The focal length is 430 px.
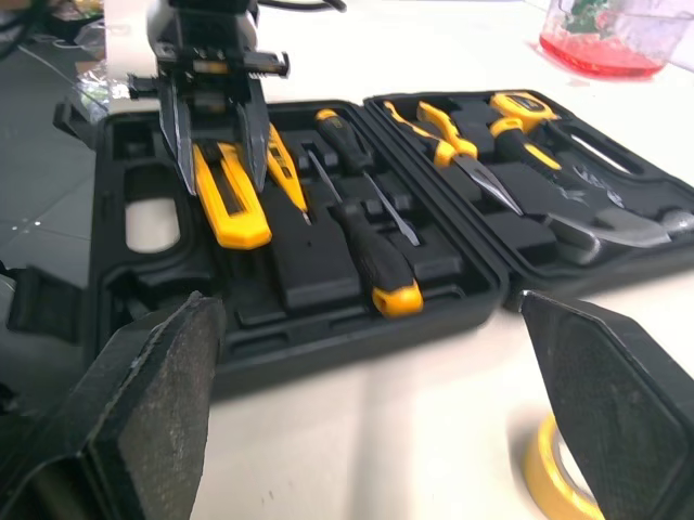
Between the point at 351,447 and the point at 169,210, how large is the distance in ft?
0.560

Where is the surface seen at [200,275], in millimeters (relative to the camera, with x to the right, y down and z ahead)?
(-68, 5, 200)

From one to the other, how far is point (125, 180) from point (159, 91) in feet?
0.175

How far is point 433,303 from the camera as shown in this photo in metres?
0.215

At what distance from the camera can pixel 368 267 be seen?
21.2cm

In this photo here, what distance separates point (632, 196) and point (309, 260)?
234 millimetres

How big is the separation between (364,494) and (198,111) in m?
0.219

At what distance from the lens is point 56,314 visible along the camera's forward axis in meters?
0.157

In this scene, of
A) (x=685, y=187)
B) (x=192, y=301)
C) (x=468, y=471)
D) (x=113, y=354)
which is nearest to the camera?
(x=113, y=354)

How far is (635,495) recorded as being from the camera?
0.064 meters

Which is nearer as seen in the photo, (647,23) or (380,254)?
(380,254)

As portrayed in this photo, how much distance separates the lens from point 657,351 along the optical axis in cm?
6.7

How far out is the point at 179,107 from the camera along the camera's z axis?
228 mm

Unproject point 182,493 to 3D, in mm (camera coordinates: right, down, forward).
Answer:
(-27, 37, 70)

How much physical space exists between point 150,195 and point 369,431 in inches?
7.41

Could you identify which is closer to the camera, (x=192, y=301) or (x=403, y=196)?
(x=192, y=301)

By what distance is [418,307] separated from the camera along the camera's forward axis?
0.201 metres

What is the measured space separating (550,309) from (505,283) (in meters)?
0.122

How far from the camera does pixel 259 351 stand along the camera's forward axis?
0.170 meters

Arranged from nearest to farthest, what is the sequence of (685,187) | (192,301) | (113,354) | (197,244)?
1. (113,354)
2. (192,301)
3. (197,244)
4. (685,187)

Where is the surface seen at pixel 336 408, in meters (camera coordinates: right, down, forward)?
(-0.003, 0.060, 0.179)

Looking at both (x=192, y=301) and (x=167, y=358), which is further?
(x=192, y=301)

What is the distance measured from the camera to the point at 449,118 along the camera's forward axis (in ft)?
1.127
